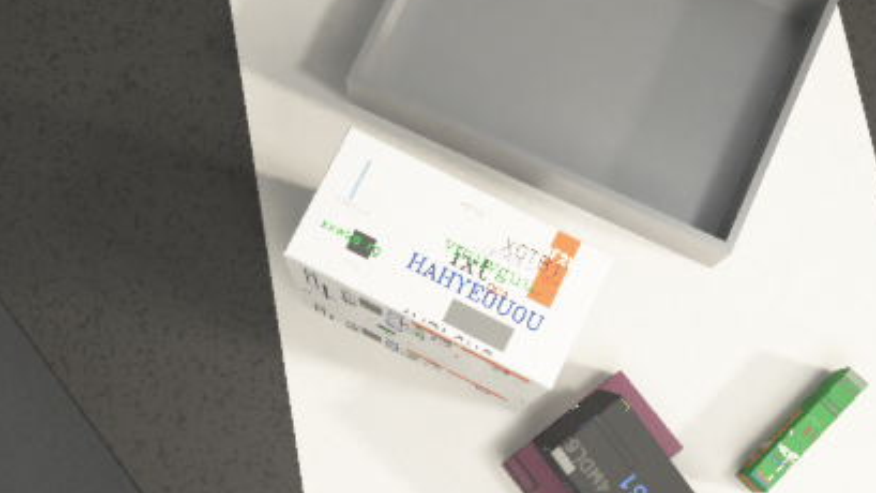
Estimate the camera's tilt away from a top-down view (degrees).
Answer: 10 deg
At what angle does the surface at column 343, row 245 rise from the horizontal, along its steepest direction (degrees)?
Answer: 0 deg
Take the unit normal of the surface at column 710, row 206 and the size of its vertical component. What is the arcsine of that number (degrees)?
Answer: 90 deg
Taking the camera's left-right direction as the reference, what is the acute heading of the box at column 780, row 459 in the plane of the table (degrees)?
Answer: 45 deg
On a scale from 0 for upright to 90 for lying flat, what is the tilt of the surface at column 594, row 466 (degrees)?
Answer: 79 deg
